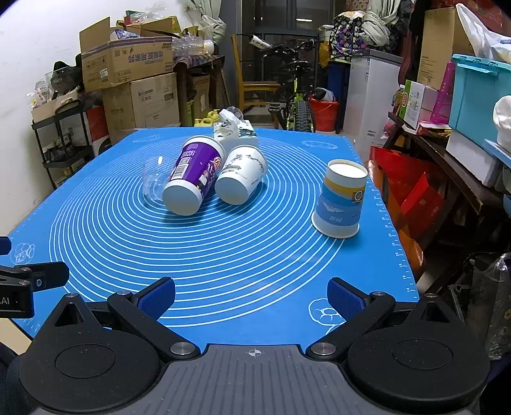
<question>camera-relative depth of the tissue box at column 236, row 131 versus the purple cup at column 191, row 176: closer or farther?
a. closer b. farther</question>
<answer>b. farther</answer>
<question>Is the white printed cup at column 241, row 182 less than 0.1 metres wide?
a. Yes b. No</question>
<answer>a. Yes</answer>
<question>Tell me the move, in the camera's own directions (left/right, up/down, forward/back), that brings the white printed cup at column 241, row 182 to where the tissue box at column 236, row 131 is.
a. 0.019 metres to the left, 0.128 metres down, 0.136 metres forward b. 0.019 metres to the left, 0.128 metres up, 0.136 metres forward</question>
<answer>b. 0.019 metres to the left, 0.128 metres up, 0.136 metres forward</answer>
